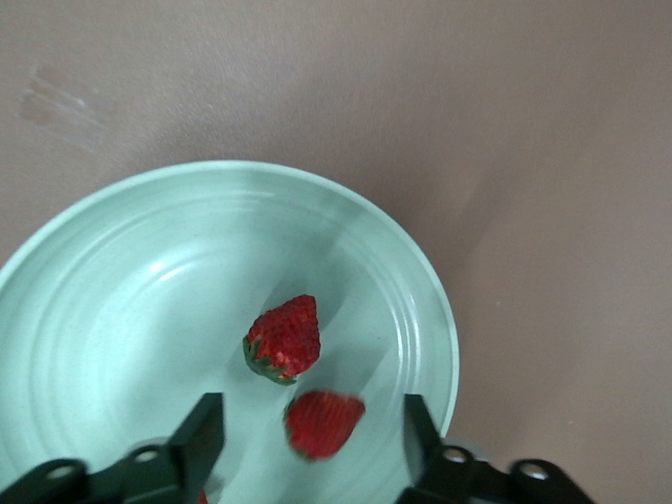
(1) Before I do anything, I need to know how wide the blurred strawberry is.
Solution: 31 mm or so.
